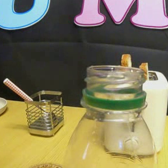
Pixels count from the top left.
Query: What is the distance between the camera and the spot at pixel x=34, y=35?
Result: About 75.5 cm
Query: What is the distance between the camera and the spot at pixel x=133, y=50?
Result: About 65.7 cm
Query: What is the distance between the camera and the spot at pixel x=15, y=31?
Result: About 78.0 cm
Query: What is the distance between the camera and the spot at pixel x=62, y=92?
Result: About 76.9 cm
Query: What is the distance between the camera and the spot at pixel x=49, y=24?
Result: About 72.7 cm
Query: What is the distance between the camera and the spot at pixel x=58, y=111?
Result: About 49.5 cm
